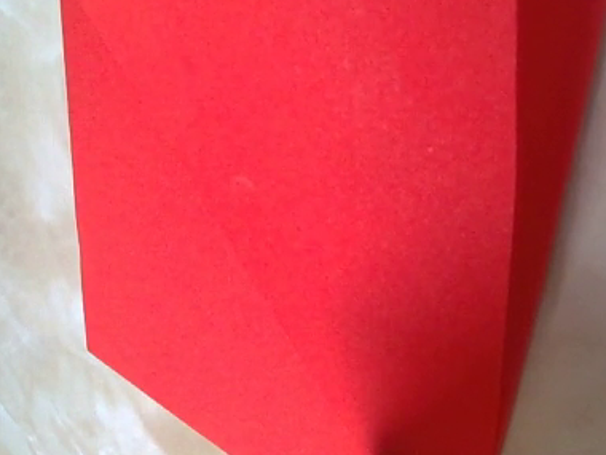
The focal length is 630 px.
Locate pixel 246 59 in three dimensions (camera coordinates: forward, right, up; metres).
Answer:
(0.087, -0.007, 0.022)

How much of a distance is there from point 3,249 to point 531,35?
0.481ft

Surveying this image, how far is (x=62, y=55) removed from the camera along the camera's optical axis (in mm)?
126

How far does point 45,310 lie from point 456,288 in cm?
11.9

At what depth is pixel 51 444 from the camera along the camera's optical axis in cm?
17.9

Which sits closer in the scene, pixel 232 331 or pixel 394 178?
pixel 394 178

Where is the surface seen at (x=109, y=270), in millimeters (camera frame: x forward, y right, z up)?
(131, -38, -9)

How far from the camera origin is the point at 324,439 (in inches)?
3.84

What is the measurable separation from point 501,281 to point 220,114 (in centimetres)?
4.8

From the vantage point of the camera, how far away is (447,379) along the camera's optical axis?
78 millimetres

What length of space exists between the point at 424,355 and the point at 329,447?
2.8cm

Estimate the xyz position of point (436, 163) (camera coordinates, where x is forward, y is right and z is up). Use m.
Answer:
(0.071, 0.015, 0.007)

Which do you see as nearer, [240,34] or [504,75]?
[504,75]

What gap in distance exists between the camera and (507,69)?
6.3 cm

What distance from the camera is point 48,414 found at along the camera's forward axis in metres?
0.176

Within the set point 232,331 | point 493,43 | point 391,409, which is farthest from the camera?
point 232,331

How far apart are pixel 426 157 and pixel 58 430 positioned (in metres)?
0.144

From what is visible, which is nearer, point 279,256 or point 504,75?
point 504,75

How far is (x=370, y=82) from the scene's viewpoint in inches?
2.92

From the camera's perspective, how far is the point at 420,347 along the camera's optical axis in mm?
80

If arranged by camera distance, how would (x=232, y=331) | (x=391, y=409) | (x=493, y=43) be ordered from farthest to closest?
(x=232, y=331)
(x=391, y=409)
(x=493, y=43)

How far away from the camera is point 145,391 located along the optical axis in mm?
135
